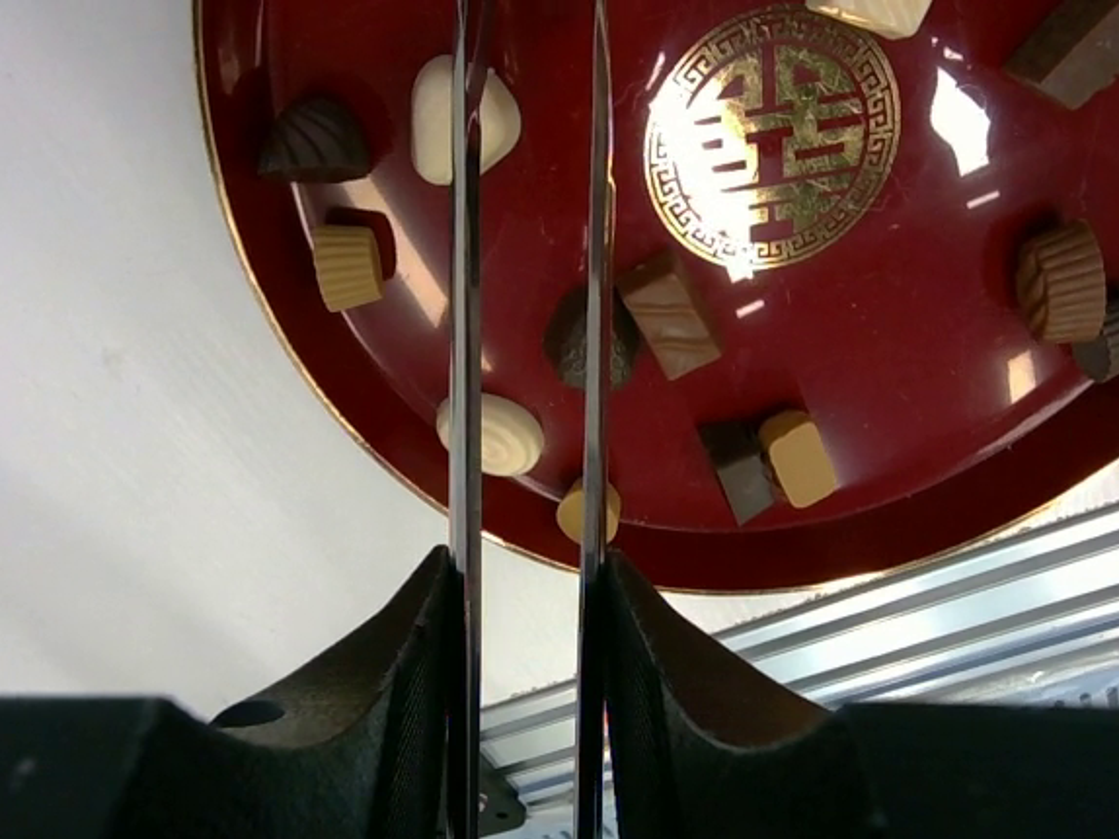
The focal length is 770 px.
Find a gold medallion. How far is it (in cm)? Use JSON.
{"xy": [772, 131], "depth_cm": 21.3}
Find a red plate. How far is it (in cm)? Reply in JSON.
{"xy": [960, 424], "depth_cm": 26.3}
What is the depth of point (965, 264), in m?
0.232
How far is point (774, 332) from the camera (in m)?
0.248
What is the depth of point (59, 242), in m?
0.244
